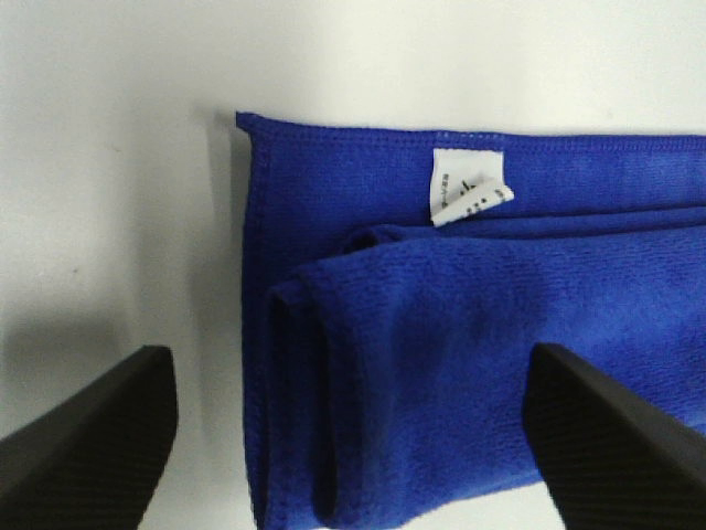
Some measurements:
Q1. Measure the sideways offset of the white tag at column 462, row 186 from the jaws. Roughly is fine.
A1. right by 4 centimeters

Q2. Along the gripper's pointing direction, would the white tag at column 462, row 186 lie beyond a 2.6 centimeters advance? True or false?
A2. true

